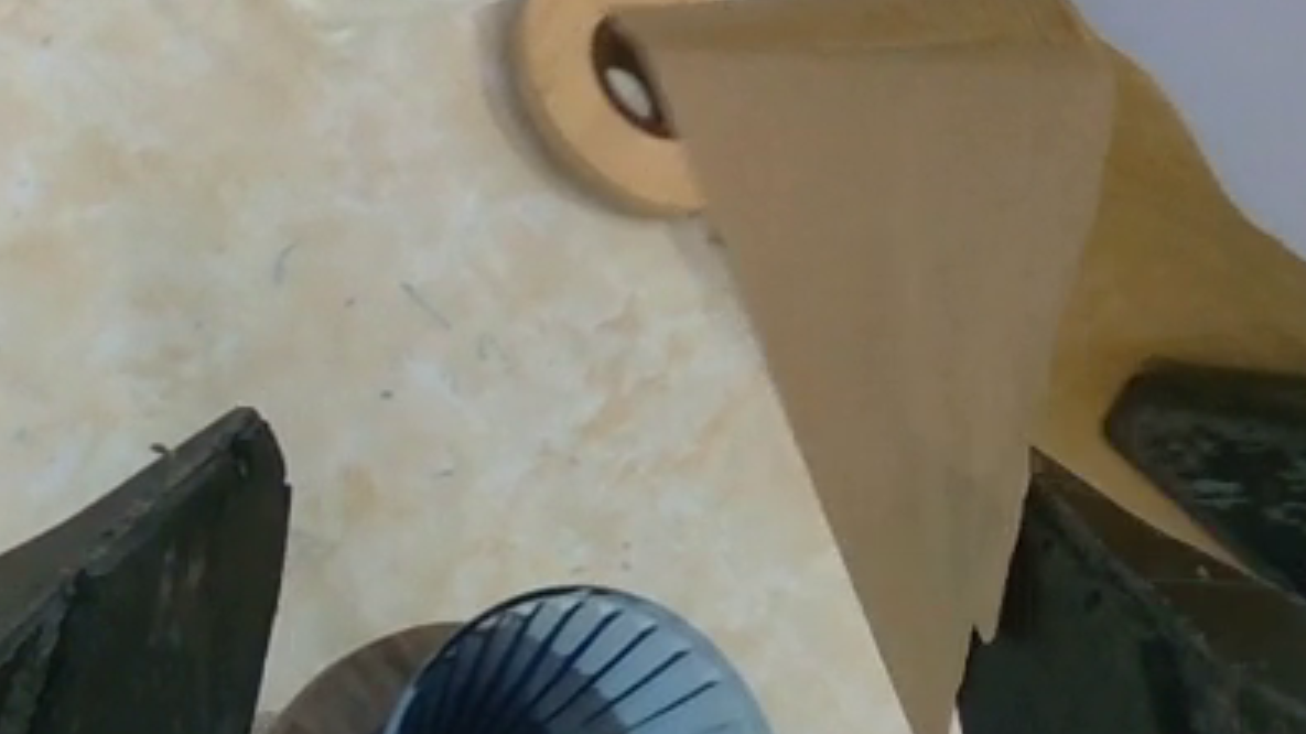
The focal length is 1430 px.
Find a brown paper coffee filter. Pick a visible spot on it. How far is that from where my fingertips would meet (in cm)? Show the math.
Where the fingertips would meet: at (605, 448), depth ≈ 14.9 cm
Brown paper coffee filter: at (996, 246), depth ≈ 12.6 cm
Forward = object depth - fingertip depth = 12.6 - 14.9 = -2.3 cm
Right of the fingertips ≈ 3.4 cm
Down from the fingertips ≈ -2.1 cm
Distance = √(forward² + right² + down²) = √((-2.3)² + 3.4² + (-2.1)²) = 4.6 cm
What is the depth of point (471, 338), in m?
0.53
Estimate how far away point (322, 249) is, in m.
0.51
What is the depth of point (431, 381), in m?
0.51
